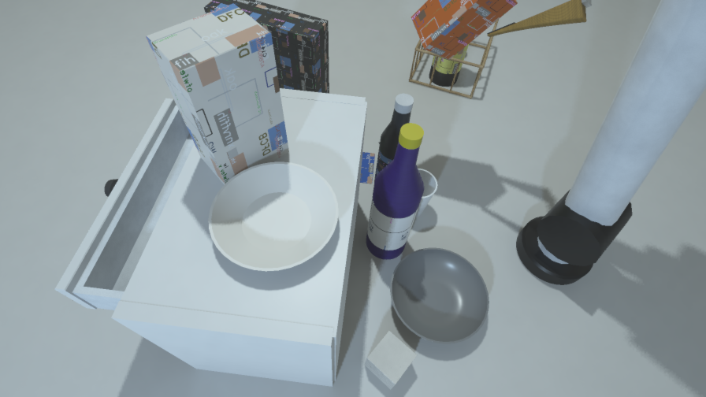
Does the bottle seen at (396, 197) lie farther from the camera than the box seen at (224, 88)? True or false?
=> true
Work out how far the block seen at (390, 359) is from the camera's viewpoint. Give it in inches. Number only.
=> 21.8
Can you tell if the plate seen at (273, 216) is closer to the camera than the surface at (667, 369)? True or false?
=> true
